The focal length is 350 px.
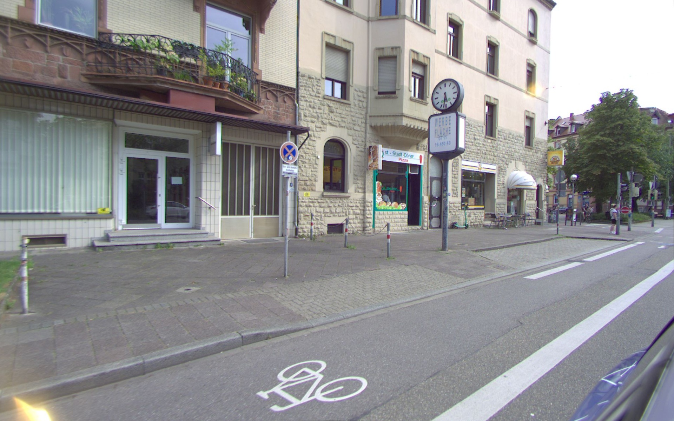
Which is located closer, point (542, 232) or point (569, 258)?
point (569, 258)

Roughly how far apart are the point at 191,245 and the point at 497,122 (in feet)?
61.5

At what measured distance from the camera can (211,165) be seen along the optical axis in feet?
34.5

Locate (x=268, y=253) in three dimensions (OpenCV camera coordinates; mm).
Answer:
(-1600, 1137, 8705)

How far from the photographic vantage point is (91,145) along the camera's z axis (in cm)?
879

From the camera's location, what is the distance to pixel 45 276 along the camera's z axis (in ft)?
19.0

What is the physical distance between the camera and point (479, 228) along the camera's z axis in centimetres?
1809

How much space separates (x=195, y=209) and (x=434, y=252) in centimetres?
737

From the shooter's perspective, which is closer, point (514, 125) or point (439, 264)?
point (439, 264)

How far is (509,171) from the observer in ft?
71.0

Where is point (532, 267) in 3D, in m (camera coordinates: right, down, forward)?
(5.27, 1.56, 9.19)

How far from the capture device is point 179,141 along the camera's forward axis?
1176 cm

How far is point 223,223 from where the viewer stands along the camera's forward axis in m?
11.1

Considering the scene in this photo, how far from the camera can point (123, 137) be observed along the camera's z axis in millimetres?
11106

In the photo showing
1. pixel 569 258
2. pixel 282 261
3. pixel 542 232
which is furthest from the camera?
pixel 542 232

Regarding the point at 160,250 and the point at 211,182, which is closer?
the point at 160,250

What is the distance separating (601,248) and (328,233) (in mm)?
10447

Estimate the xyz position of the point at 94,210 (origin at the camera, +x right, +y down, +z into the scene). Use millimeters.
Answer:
(-6053, 106, 8859)

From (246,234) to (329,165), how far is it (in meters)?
7.19

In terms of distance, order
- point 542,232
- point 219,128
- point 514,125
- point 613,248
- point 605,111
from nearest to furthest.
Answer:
point 219,128 < point 613,248 < point 542,232 < point 514,125 < point 605,111

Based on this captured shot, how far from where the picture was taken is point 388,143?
14970 mm

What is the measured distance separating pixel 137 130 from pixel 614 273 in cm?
1294

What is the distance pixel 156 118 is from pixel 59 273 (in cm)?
499
